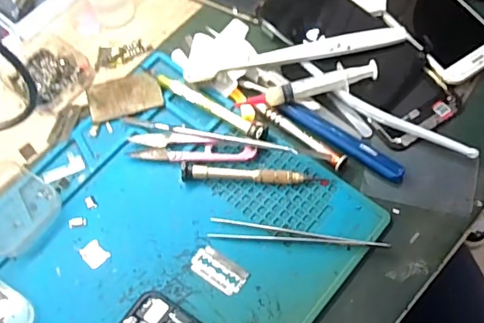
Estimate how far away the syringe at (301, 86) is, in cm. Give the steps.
Edges: (239, 105), (378, 68)
True span parallel to the image plane ≈ 11.7 cm
Span in pixels = √((378 - 239)² + (105 - 68)²) = 144 px
Focal length ≈ 490 px
Depth = focal length · true span / span in pixels = 490 · 11.7 / 144 = 39.8 cm
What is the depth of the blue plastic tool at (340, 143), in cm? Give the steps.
Edges: (284, 104), (403, 178)
True span parallel to the image plane ≈ 11.2 cm
Span in pixels = √((403 - 284)² + (178 - 104)²) = 140 px
Depth = focal length · true span / span in pixels = 490 · 11.2 / 140 = 39.2 cm
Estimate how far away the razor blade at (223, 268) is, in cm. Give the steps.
Edges: (194, 254), (242, 287)
True span parallel to the image plane ≈ 4.3 cm
Span in pixels = √((242 - 194)² + (287 - 254)²) = 58 px
Depth = focal length · true span / span in pixels = 490 · 4.3 / 58 = 36.3 cm
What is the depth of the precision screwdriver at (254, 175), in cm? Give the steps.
Edges: (181, 171), (326, 178)
True span parallel to the image plane ≈ 11.2 cm
Span in pixels = √((326 - 181)² + (178 - 171)²) = 145 px
Depth = focal length · true span / span in pixels = 490 · 11.2 / 145 = 37.8 cm
